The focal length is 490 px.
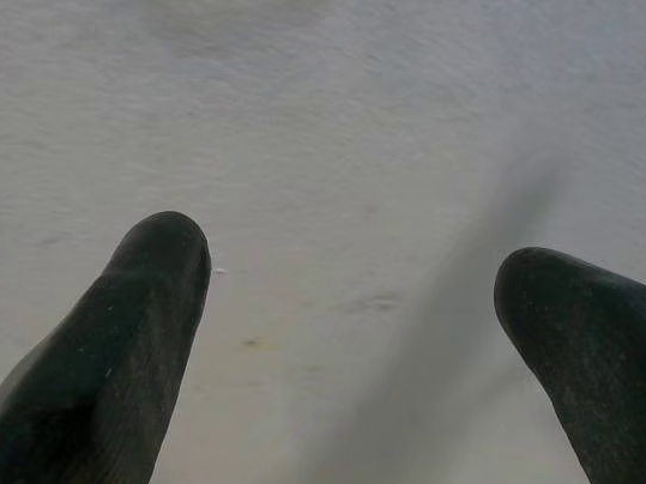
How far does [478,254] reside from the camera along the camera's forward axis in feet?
0.743

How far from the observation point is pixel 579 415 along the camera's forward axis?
7.7 centimetres

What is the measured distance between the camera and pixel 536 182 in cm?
19.8

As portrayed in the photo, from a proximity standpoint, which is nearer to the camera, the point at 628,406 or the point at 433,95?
the point at 628,406

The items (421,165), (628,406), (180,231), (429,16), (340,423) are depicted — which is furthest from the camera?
(340,423)

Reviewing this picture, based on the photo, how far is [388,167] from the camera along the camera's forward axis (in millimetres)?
191

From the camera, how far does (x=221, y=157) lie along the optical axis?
7.24 inches

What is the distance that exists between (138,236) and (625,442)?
8.5cm

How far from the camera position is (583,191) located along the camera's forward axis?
201mm

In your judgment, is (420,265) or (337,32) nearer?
(337,32)

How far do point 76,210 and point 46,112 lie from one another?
0.143ft

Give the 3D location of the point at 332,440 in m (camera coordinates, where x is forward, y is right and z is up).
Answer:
(0.341, 0.007, -0.138)

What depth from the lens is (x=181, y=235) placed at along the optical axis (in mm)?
94

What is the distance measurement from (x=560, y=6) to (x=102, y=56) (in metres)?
0.147

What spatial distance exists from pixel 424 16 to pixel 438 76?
0.021 meters

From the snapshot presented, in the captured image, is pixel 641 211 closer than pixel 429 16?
No

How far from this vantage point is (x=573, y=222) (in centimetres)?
21.3

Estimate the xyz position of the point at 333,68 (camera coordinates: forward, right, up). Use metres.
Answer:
(0.162, 0.004, 0.059)

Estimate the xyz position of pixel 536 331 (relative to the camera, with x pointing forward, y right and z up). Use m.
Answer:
(0.090, 0.040, -0.017)

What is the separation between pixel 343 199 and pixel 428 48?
0.068m

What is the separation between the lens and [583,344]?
0.076 m

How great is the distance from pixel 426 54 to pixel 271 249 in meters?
0.105

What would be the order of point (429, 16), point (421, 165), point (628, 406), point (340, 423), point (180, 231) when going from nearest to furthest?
point (628, 406), point (180, 231), point (429, 16), point (421, 165), point (340, 423)
